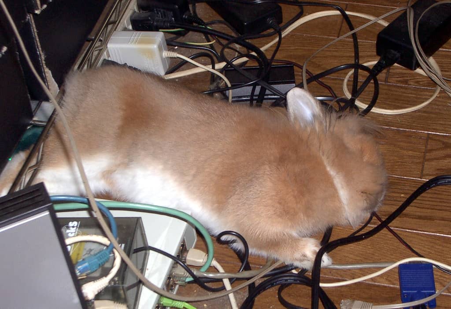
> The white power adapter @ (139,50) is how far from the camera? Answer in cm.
~79.1 cm
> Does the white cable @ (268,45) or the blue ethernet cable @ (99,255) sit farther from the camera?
the white cable
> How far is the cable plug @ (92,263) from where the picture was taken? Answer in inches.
~21.2 in
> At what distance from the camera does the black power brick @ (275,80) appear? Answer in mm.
~774 mm
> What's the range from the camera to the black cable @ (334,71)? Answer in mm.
~765 mm
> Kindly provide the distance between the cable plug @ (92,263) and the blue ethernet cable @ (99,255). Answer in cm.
~0.8 cm
